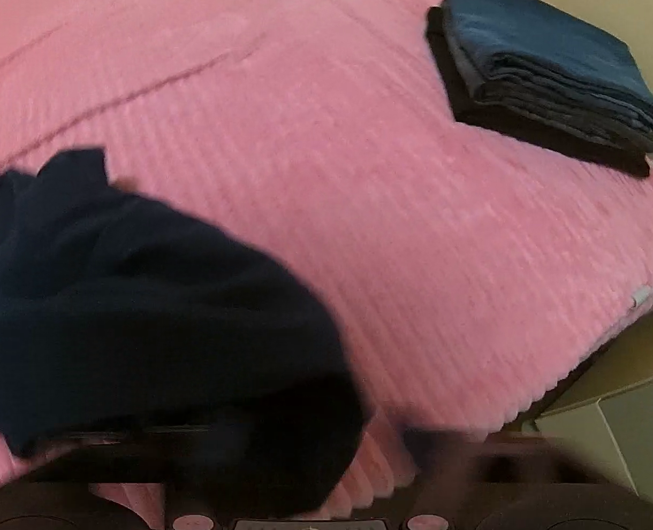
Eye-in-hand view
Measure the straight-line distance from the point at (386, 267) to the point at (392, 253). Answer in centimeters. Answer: 1.7 centimeters or so.
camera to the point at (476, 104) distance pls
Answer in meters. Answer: Depth: 0.447 meters.
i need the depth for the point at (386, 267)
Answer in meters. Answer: Around 0.363 meters.
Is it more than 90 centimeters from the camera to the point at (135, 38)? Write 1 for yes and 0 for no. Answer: 0
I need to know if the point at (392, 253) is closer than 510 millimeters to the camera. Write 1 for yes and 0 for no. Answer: 1
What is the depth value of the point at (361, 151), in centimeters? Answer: Looks like 42.4 centimeters.
